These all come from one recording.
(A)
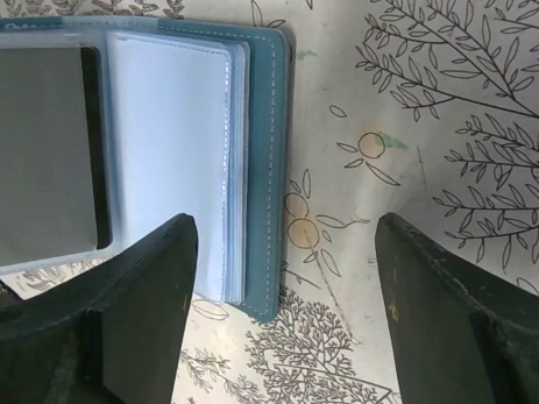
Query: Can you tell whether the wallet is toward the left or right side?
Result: left
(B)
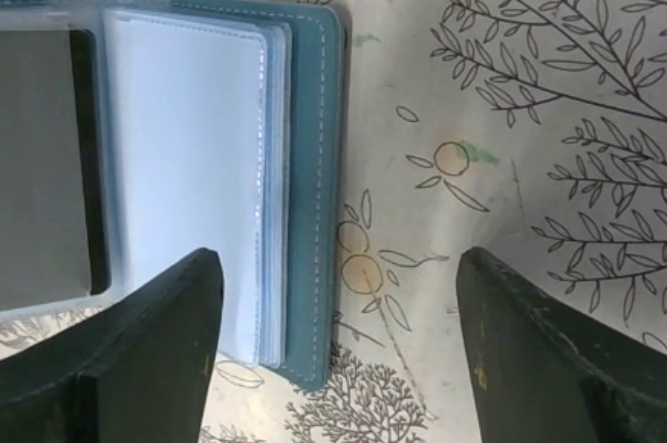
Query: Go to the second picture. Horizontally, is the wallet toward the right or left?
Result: left
